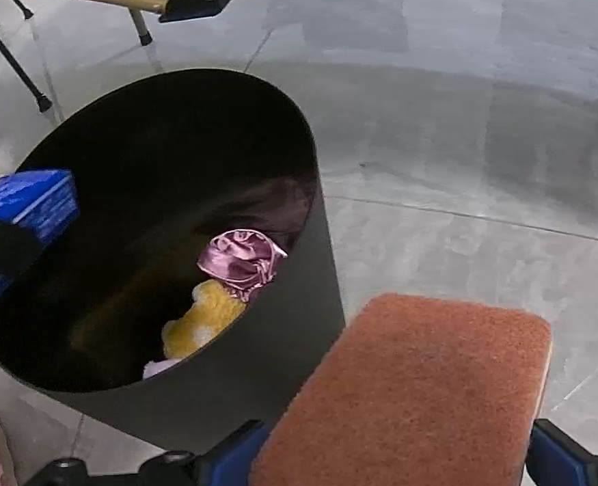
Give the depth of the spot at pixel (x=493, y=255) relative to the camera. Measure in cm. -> 51.0
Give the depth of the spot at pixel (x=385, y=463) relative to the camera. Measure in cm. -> 10.8
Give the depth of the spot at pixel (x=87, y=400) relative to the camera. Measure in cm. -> 20.5
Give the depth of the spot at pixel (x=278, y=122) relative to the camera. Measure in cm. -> 30.9
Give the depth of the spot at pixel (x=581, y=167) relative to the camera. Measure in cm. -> 55.7
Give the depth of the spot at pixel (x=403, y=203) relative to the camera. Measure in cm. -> 56.7
